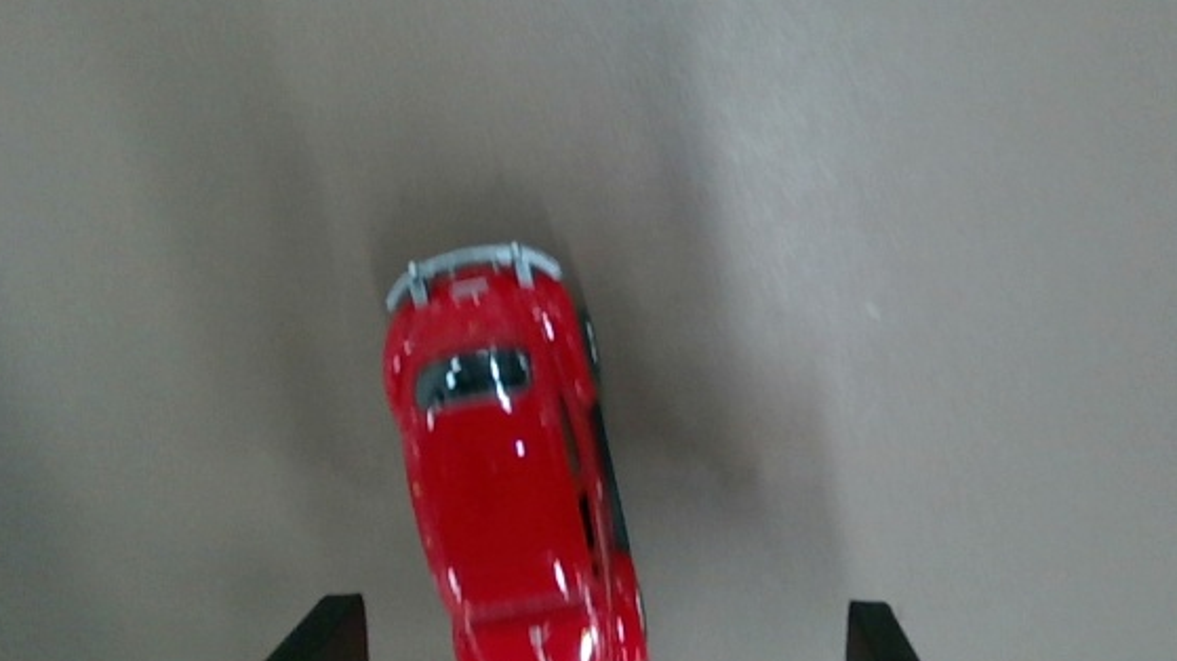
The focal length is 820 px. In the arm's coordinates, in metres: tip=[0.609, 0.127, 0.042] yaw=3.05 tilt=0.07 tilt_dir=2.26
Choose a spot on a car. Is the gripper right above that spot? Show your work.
Car: at (491, 348)
Spot straight below the gripper: (615, 586)
Error right in the image ≈ -0.023 m
Error up in the image ≈ 0.054 m
Image right, in the arm's axes = (cos(yaw), sin(yaw)) = (cos(3.05), sin(3.05)) = (-0.996, 0.091)
Image up, in the arm's axes = (-sin(yaw), cos(yaw)) = (-0.091, -0.996)
Move = error right * image right + error up * image up = -0.023 * (-0.996, 0.091) + 0.054 * (-0.091, -0.996) = (0.018, -0.056) m
New position = tip + move = (0.609, 0.127) + (0.018, -0.056) = (0.627, 0.071) m
Distance to move = sqrt(0.018^2 + (-0.056)^2) = 0.059 m
Lined up (within 0.02 m)? 0.059 >= 0.02, so no
